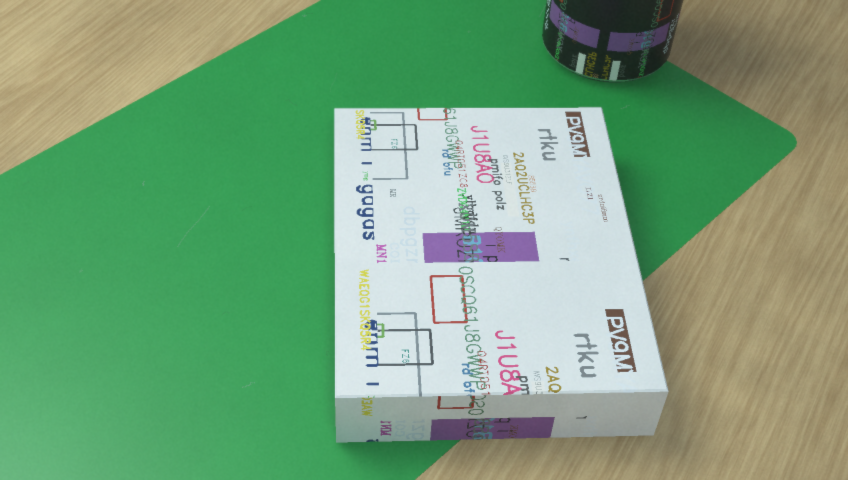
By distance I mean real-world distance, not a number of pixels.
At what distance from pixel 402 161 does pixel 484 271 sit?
0.077m

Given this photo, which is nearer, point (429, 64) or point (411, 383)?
point (411, 383)

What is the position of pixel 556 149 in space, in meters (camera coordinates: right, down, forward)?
(0.064, -0.044, 0.562)

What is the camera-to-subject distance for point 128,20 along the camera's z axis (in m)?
0.671

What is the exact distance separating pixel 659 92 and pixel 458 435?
0.257 m

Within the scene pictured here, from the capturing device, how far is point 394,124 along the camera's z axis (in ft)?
1.868

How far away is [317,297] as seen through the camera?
1.763 feet

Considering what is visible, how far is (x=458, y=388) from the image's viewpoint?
465mm

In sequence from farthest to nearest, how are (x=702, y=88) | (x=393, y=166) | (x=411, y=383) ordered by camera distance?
(x=702, y=88), (x=393, y=166), (x=411, y=383)

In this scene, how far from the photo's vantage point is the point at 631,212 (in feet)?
1.913

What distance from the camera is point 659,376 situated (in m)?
0.473

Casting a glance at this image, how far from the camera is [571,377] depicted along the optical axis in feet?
1.546

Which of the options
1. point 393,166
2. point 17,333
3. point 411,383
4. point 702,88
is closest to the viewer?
point 411,383

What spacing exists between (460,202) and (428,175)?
0.89 inches

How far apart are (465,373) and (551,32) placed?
252 mm

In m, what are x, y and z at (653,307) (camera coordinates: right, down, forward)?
(0.107, 0.031, 0.542)

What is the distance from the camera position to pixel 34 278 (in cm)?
53.8

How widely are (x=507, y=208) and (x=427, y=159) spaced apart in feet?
0.157

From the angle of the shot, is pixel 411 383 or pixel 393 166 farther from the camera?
pixel 393 166

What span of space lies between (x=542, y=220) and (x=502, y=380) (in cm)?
9.2

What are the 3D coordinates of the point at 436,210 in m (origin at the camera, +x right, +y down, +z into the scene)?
(0.006, -0.013, 0.531)

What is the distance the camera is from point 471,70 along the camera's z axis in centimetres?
65.3
